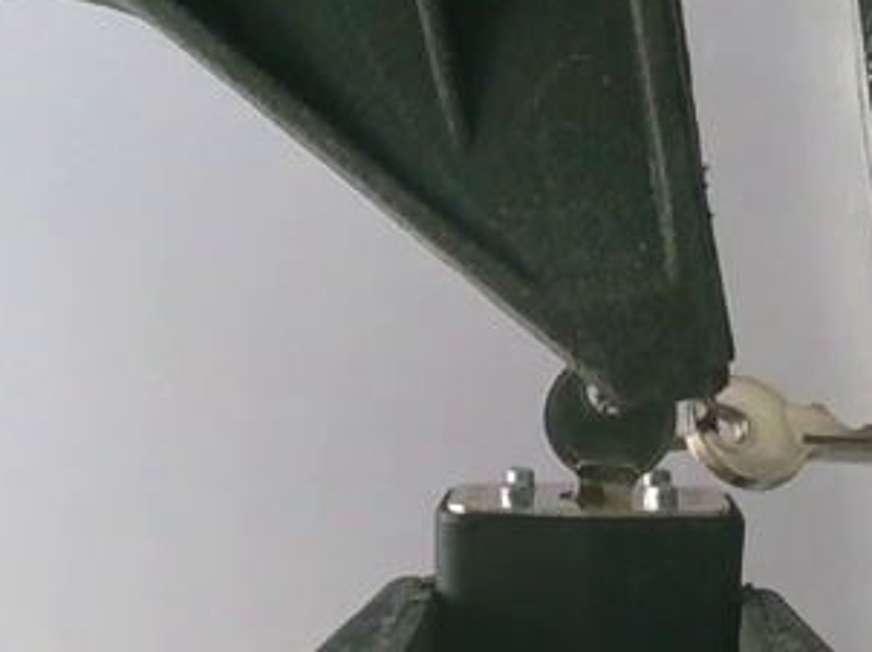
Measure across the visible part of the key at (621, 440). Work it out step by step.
Physical span ~ 1.5 cm
Endpoints: (543, 415), (666, 455)
Span in the image = sqrt((666 - 543)**2 + (455 - 415)**2) = 129 px
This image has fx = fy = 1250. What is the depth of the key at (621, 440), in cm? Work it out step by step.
Depth = focal length * physical span / span in the image = 1250 * 1.5 / 129 = 14.5 cm
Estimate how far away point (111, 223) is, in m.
0.731
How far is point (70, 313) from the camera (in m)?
0.714
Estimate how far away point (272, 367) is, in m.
0.746
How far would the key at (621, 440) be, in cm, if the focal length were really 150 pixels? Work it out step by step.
Depth = focal length * physical span / span in the image = 150 * 1.5 / 129 = 1.7 cm
